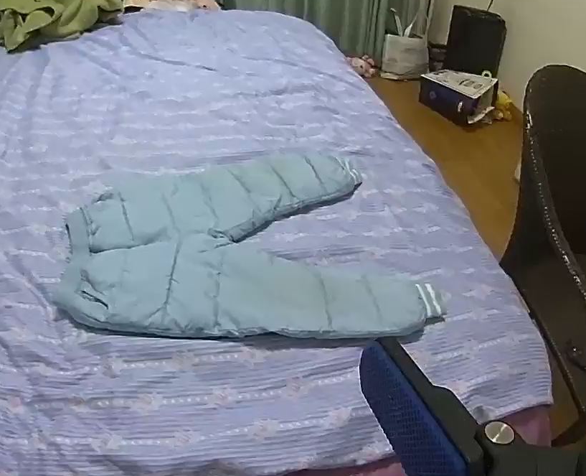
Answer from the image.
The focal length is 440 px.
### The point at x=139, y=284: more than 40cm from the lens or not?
Yes

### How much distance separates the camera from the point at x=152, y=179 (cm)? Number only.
70.0

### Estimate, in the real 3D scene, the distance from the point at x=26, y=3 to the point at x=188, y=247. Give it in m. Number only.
1.306

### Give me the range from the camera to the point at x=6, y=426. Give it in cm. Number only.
39.0

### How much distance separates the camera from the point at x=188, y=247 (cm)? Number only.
59.7

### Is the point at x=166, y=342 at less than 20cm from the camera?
No

